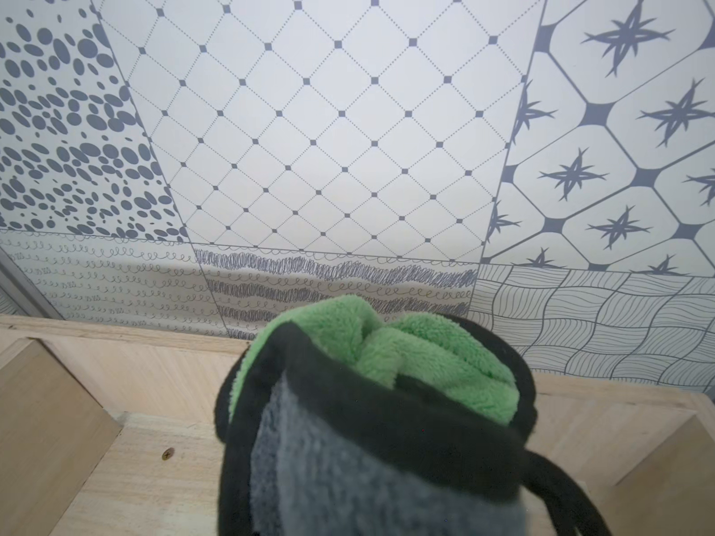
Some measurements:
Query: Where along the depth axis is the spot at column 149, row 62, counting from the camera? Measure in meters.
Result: The spot at column 149, row 62 sits 0.307 m from the camera.
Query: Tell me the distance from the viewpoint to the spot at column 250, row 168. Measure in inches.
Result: From the lens, the spot at column 250, row 168 is about 14.2 in away.
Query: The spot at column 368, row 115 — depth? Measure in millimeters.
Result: In this image, the depth of the spot at column 368, row 115 is roughly 306 mm.
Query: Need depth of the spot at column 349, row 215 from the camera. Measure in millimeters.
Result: The spot at column 349, row 215 lies at roughly 377 mm from the camera.
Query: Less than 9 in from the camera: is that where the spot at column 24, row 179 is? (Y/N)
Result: N
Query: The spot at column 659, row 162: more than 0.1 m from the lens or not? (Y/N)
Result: Y
